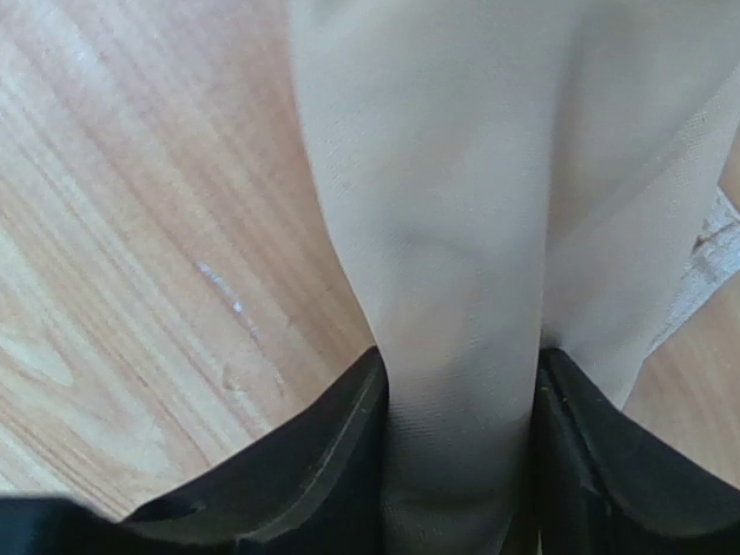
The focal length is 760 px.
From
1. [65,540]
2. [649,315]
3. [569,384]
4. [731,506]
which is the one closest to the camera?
[65,540]

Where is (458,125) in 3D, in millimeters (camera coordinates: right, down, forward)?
(14, -24, 119)

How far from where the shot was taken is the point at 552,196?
0.404 ft

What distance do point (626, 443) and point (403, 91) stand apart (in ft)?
0.21

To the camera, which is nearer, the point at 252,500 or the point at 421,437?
the point at 252,500

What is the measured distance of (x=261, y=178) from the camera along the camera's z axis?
144 millimetres

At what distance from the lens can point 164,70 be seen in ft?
0.45

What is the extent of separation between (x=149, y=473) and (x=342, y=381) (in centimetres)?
6.1

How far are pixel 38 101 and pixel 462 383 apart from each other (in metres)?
0.09

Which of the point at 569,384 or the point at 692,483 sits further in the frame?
the point at 569,384

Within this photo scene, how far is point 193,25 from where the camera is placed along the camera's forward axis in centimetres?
13.6

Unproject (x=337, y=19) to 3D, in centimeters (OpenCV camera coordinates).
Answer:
(-0.5, -4.3, 12.7)

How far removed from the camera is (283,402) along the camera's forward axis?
0.16m

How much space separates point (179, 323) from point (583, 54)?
0.297 feet

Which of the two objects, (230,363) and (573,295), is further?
(230,363)

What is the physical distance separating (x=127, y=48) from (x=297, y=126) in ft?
0.10

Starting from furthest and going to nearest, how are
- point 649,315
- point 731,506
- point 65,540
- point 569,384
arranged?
point 649,315
point 569,384
point 731,506
point 65,540

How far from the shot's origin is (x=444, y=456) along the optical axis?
0.12 metres

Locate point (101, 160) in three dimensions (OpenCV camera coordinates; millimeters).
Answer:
(-48, -21, 143)

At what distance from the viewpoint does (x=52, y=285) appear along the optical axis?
5.94 inches

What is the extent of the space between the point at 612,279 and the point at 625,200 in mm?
15

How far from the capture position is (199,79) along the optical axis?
0.14 metres

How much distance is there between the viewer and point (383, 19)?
123 mm
